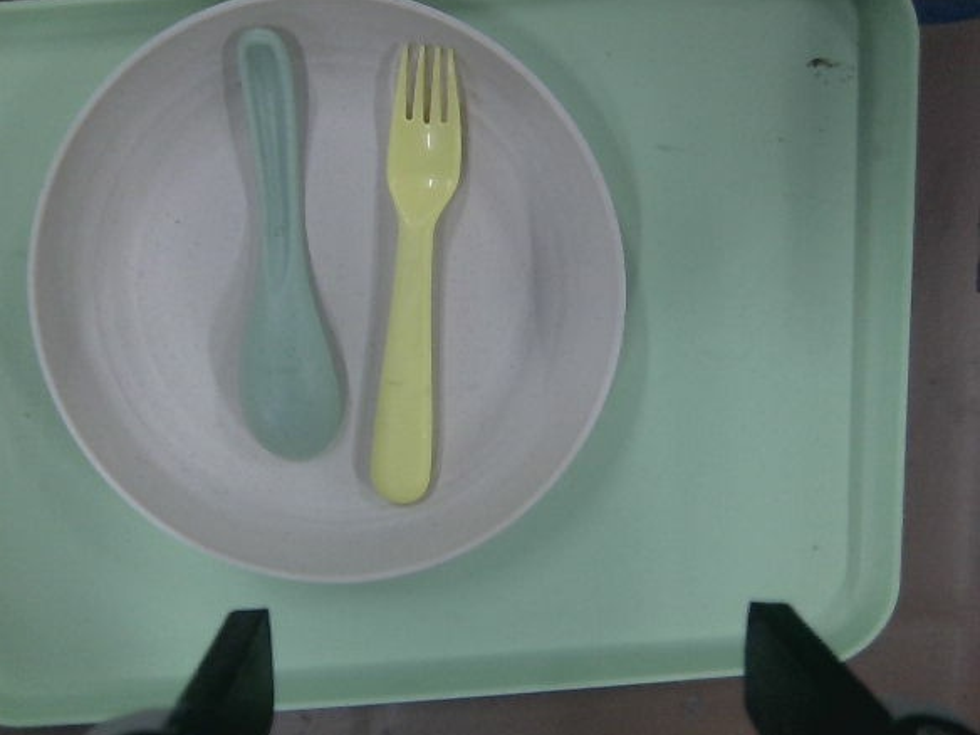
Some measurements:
State the lateral offset of the plate at (x=143, y=250) with respect to the gripper tips.
(A) 0.12m right
(B) 0.12m left
Answer: B
Distance, please: fingertips to the fork at (x=427, y=116).
(A) 0.05m
(B) 0.18m
(C) 0.03m
(D) 0.09m
Answer: B
Please say if the rectangular mint-green tray at (x=735, y=84) is on the left or right of the tool.
(A) right
(B) left
Answer: A
In image terms, is the spoon at (x=292, y=395) left of the end effector?
(A) Yes
(B) No
Answer: A
